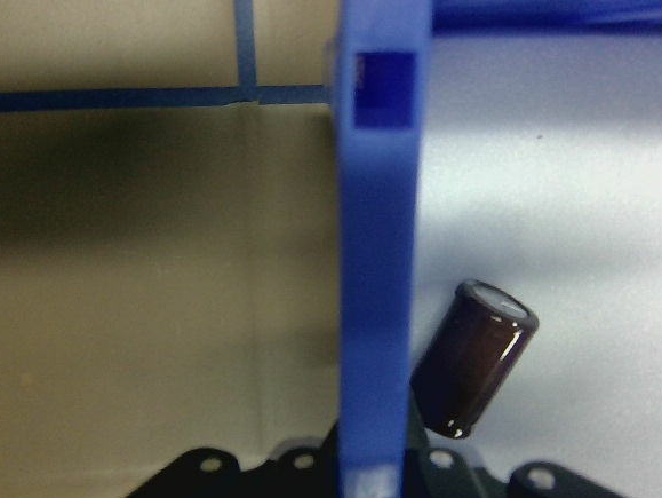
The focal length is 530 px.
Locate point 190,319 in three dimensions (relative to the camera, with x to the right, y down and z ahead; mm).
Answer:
(-85, 43, 319)

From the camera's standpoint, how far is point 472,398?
0.245 meters

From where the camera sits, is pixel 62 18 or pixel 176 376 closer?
pixel 62 18

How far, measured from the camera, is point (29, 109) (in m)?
0.279

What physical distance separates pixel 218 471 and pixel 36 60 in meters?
0.256

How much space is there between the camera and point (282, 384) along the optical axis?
0.337m

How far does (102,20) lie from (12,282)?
154 mm

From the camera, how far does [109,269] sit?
0.305m

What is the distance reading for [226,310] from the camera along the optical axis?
0.321 metres

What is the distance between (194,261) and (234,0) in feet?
0.476

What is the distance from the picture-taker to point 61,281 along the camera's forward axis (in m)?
0.304

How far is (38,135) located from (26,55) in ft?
0.134

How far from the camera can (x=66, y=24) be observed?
27.2 centimetres

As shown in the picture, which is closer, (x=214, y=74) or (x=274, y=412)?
(x=214, y=74)

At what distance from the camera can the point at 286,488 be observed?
0.107 metres

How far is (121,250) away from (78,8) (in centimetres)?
12.9

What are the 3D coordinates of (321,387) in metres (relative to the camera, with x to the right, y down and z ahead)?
(-0.006, 0.089, 0.340)

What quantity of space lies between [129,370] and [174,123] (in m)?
0.152

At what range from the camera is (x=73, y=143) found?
28.5 cm

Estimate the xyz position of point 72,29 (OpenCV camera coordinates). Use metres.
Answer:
(-0.134, -0.114, 0.273)

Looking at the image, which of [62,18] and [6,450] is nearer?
[62,18]
